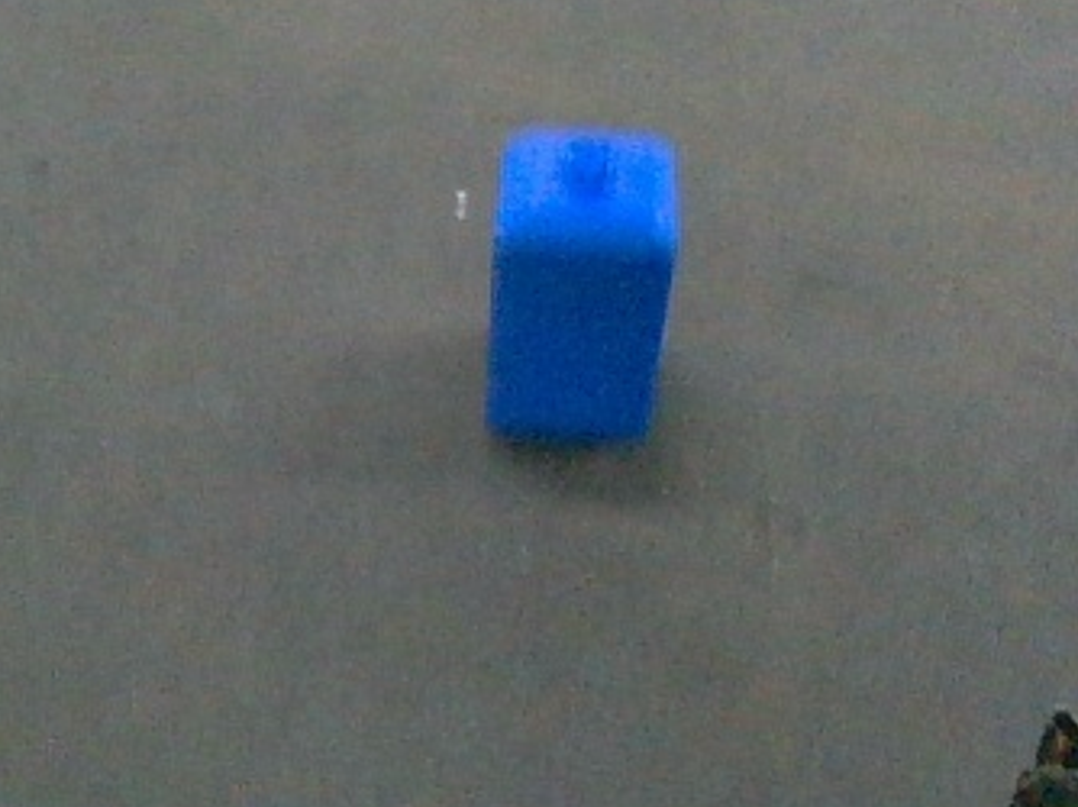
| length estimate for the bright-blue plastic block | 0.084 m |
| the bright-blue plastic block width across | 0.044 m |
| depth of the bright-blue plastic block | 0.321 m |
